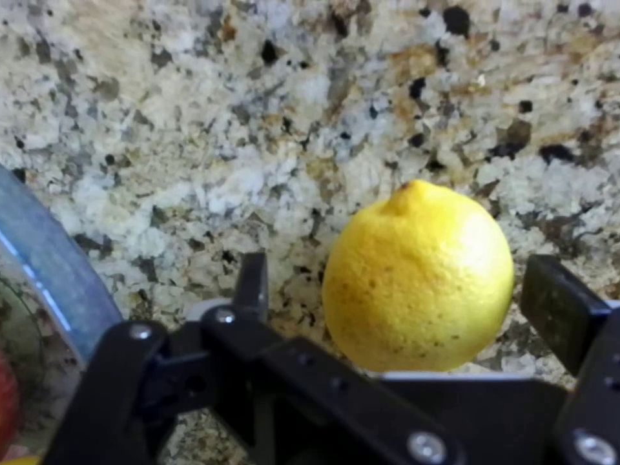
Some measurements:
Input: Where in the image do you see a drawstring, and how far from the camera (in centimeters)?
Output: This image doesn't seem to have a drawstring in it.
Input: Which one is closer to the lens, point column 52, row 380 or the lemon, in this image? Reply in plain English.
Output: That's the lemon.
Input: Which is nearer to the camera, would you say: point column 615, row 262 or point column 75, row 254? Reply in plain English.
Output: Point column 75, row 254, I think.
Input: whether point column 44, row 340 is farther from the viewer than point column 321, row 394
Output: yep
